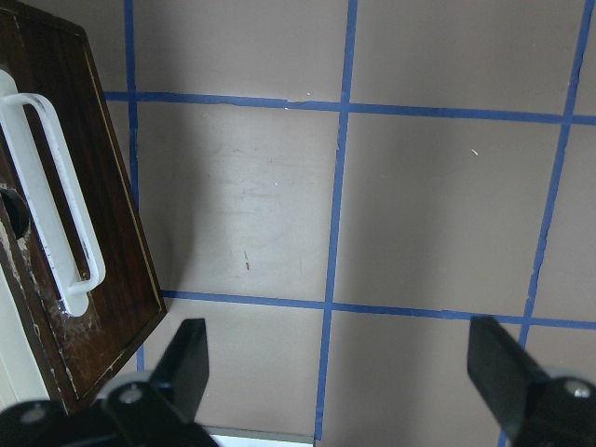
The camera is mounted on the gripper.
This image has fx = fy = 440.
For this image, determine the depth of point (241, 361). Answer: Approximately 55.4 centimeters
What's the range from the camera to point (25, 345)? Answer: Approximately 32.1 centimeters
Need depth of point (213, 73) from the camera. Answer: Approximately 47.3 centimeters
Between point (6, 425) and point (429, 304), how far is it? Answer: Approximately 48.5 centimeters
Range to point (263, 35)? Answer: Approximately 46.1 centimeters
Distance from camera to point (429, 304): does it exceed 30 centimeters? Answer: Yes
